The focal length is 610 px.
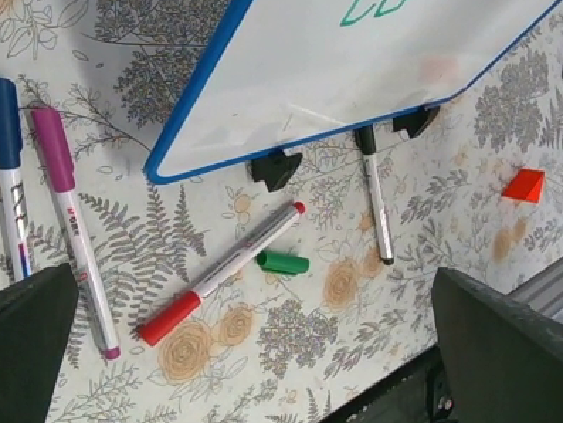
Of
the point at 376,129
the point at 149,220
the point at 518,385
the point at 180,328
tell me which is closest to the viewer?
the point at 518,385

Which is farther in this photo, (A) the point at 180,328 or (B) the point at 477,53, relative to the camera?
(B) the point at 477,53

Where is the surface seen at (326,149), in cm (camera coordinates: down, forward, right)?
(-4.4, 43.6, 3.2)

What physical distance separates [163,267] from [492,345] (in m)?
0.27

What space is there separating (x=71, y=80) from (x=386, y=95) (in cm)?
20.0

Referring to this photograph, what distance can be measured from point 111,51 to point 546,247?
608 millimetres

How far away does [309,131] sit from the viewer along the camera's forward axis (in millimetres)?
376

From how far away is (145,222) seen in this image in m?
0.34

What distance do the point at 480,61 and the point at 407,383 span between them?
0.30 meters

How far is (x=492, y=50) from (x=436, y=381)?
31.5cm

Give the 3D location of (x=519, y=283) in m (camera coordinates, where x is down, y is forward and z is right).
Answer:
(0.082, 0.706, 0.272)

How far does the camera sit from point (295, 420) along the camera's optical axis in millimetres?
469

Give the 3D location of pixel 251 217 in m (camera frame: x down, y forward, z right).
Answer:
(0.004, 0.398, -0.020)

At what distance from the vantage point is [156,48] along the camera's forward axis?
32.6cm

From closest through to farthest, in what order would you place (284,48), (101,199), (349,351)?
(284,48) < (101,199) < (349,351)

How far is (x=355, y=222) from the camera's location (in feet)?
1.56

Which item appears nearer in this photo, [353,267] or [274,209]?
[274,209]

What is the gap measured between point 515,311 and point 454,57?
0.33m

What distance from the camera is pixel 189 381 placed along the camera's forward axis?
0.39 meters

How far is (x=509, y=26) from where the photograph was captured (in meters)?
0.41

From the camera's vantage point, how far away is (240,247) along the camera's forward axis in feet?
1.28

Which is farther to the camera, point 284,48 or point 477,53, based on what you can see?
point 477,53

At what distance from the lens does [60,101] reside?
0.29 metres
